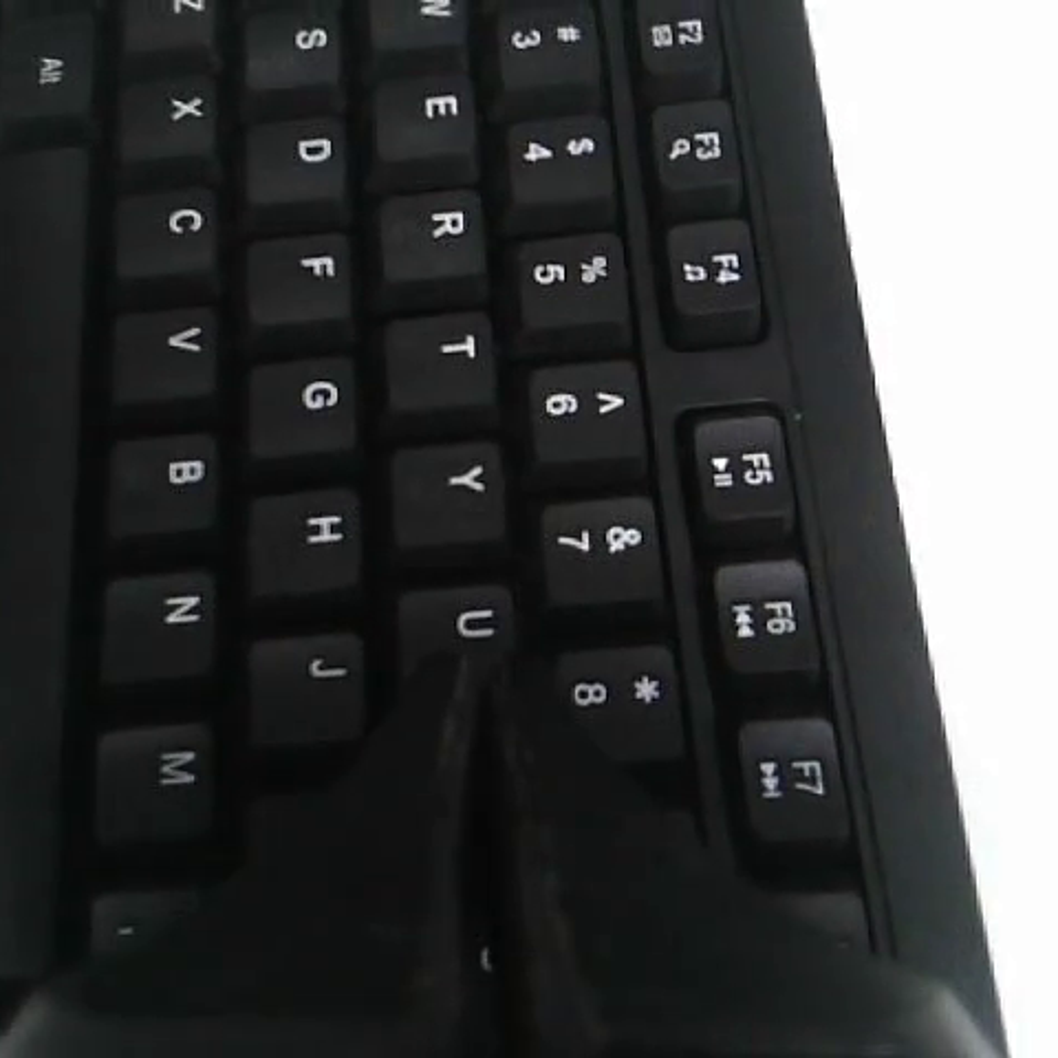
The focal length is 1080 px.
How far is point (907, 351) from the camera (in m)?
0.165
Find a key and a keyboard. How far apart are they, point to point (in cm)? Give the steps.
Key: at (585, 408), depth ≈ 14.2 cm
Keyboard: at (329, 342), depth ≈ 14.9 cm
Difference across the image ≈ 3.6 cm
Depth difference = 14.9 - 14.2 = 0.7 cm
Total distance = sqrt(difference across the image^2 + depth difference^2) = sqrt(3.6^2 + 0.7^2) = 3.7 cm
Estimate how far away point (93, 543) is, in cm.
14.4
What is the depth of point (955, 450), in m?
0.160
